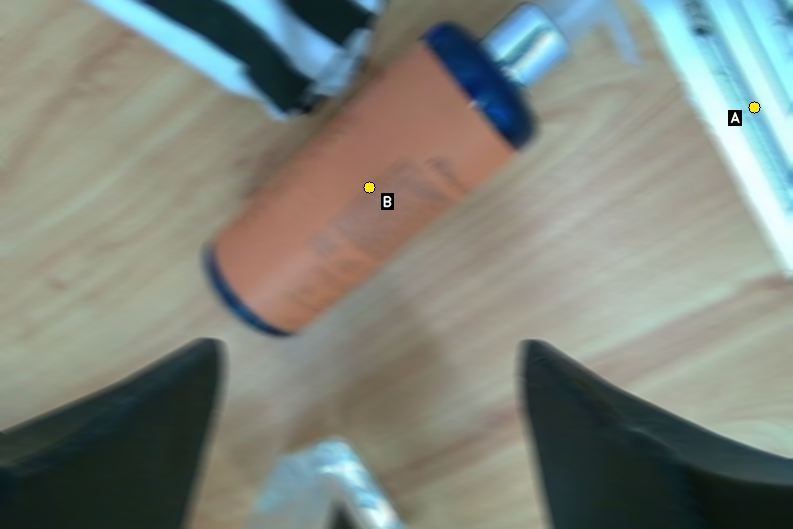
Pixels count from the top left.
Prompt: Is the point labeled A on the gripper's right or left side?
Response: Right

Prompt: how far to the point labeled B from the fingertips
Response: 3.0 inches

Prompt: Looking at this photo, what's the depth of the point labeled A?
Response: 9.9 inches

